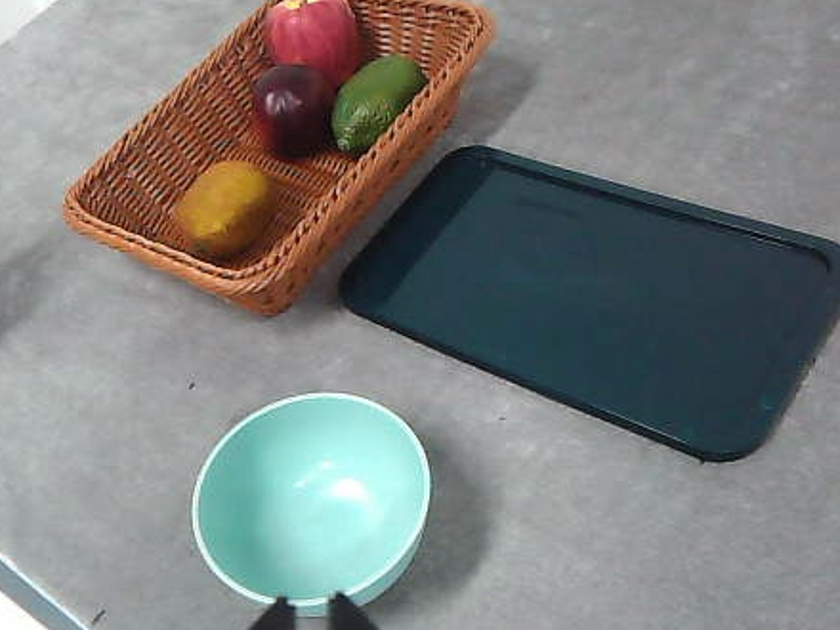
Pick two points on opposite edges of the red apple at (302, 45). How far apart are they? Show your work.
Real size ≈ 6.6 cm
Edges: (271, 60), (355, 22)
Apparent size = sqrt((355 - 271)^2 + (60 - 22)^2) = 92 px
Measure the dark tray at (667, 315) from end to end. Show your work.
Real size ≈ 26.7 cm
Edges: (404, 202), (806, 366)
Apparent size = sqrt((806 - 404)^2 + (366 - 202)^2) = 434 px
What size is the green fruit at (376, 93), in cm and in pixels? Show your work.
Real size ≈ 7.3 cm
Edges: (337, 139), (407, 58)
Apparent size = sqrt((407 - 337)^2 + (139 - 58)^2) = 107 px
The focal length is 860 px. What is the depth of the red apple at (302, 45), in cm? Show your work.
Distance = focal length * real size / apparent size = 860 * 6.6 / 92 = 61.7 cm
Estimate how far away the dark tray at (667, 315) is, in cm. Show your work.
Distance = focal length * real size / apparent size = 860 * 26.7 / 434 = 52.9 cm
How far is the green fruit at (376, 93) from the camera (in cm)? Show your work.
Distance = focal length * real size / apparent size = 860 * 7.3 / 107 = 58.7 cm
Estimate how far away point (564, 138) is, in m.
0.600
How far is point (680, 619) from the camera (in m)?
0.399
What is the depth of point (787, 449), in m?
0.434
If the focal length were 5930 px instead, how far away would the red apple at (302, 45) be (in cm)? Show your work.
Distance = focal length * real size / apparent size = 5930 * 6.6 / 92 = 425.4 cm
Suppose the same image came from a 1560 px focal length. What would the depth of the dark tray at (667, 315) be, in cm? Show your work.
Distance = focal length * real size / apparent size = 1560 * 26.7 / 434 = 96.0 cm
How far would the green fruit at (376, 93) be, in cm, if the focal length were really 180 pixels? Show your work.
Distance = focal length * real size / apparent size = 180 * 7.3 / 107 = 12.3 cm
